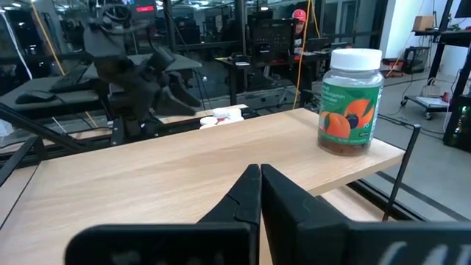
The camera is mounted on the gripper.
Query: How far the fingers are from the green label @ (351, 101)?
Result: 0.193 m
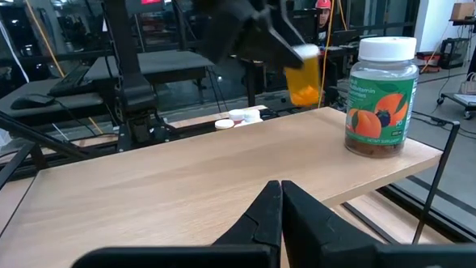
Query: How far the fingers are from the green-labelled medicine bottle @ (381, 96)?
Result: 0.192 m
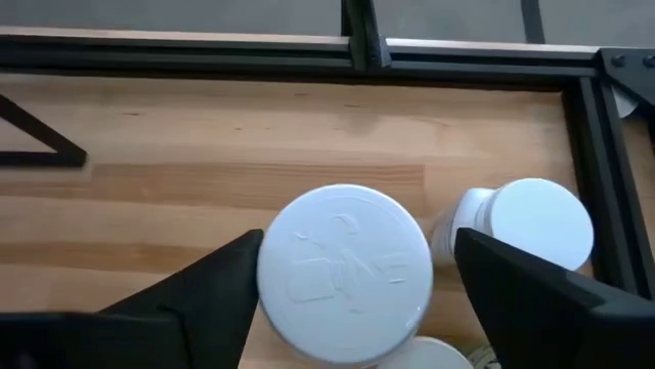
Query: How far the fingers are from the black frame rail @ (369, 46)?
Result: 0.158 m
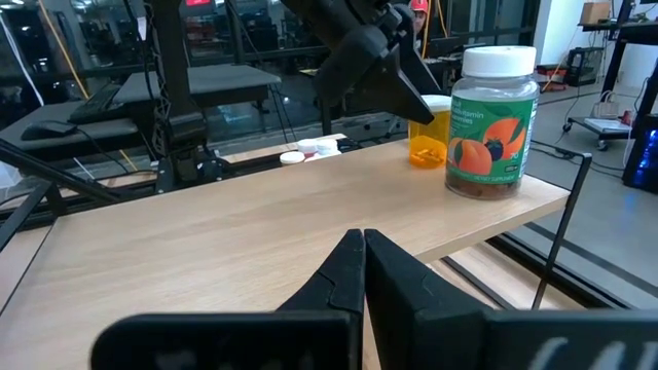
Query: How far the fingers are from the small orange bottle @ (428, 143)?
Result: 0.244 m
